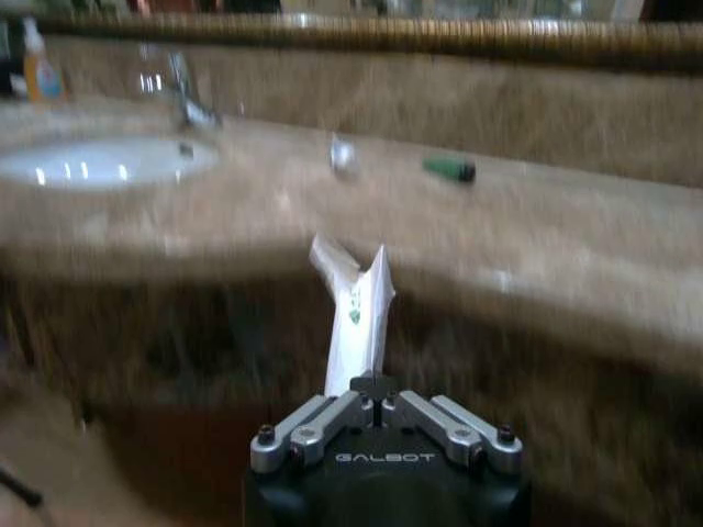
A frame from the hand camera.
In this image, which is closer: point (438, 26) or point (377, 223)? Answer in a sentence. Point (377, 223) is nearer the lens.
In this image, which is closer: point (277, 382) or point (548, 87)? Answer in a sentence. Point (277, 382) is nearer the lens.
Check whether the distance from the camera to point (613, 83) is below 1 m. Yes
